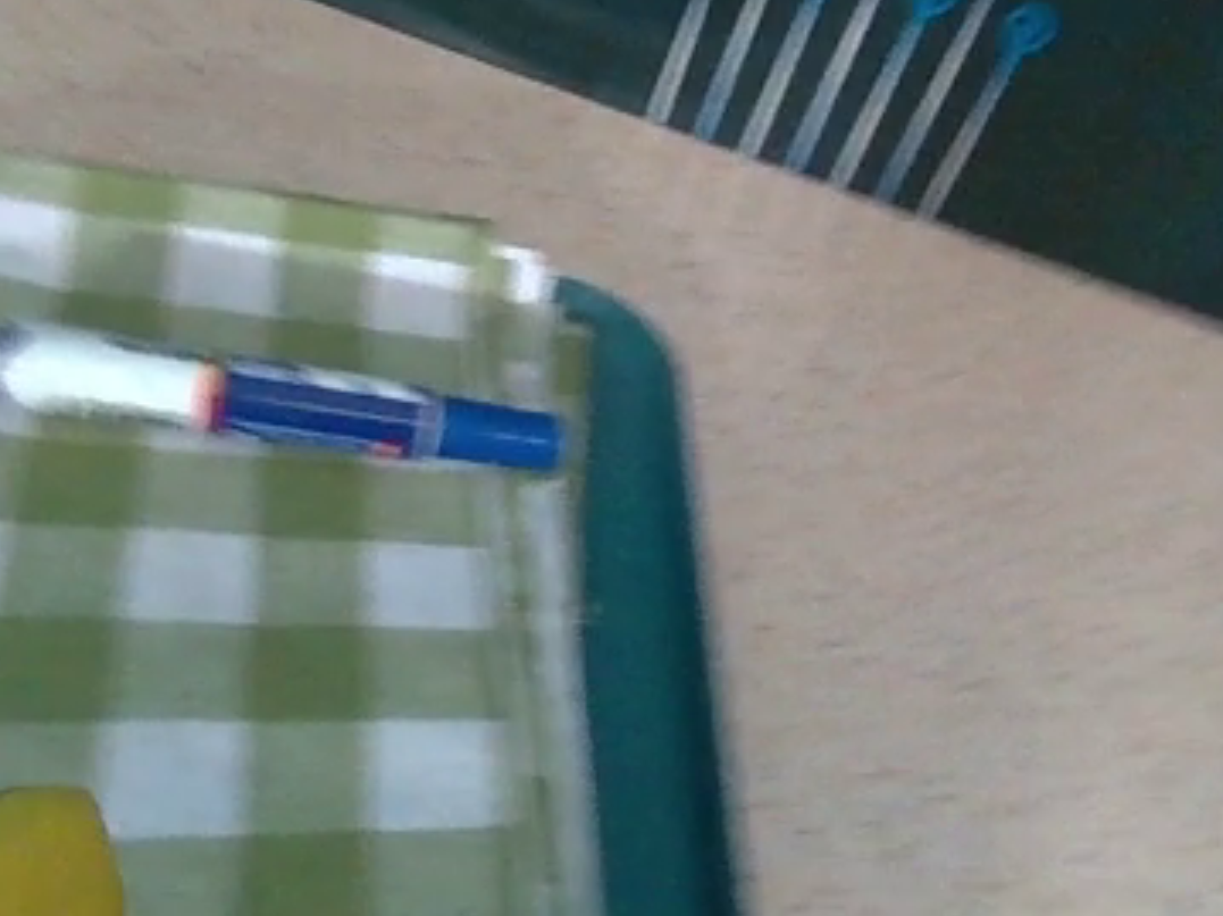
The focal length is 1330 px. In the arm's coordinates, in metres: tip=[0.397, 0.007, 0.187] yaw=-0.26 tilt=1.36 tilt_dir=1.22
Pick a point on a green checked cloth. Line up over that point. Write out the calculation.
Green checked cloth: at (298, 658)
Going straight down, the gripper lands: below the image
Gap right in the image ~ -0.038 m
Gap up in the image ~ 0.126 m
Image right, in the arm's axes = (cos(yaw), sin(yaw)) = (cos(-0.26), sin(-0.26)) = (0.966, -0.257)
Image up, in the arm's axes = (-sin(yaw), cos(yaw)) = (0.257, 0.966)
Move = gap right * image right + gap up * image up = -0.038 * (0.966, -0.257) + 0.126 * (0.257, 0.966) = (-0.004, 0.131) m
New position = tip + move = (0.397, 0.007) + (-0.004, 0.131) = (0.393, 0.138) m
Length of the move = sqrt((-0.004)**2 + 0.131**2) = 0.131 m
Lined up before the move (within 0.02 m)? 0.131 >= 0.02, so no
